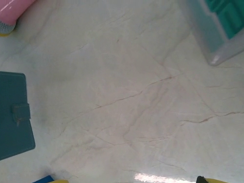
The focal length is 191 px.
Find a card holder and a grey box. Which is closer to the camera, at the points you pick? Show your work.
Card holder: at (2, 116), depth ≈ 22.4 cm
Grey box: at (230, 24), depth ≈ 13.3 cm
Comparison: 13.3 < 22.4
Closer to the camera: grey box
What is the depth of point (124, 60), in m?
0.22
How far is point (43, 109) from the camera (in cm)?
29.7
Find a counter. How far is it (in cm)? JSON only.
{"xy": [137, 112], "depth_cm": 21.5}
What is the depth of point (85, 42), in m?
0.24
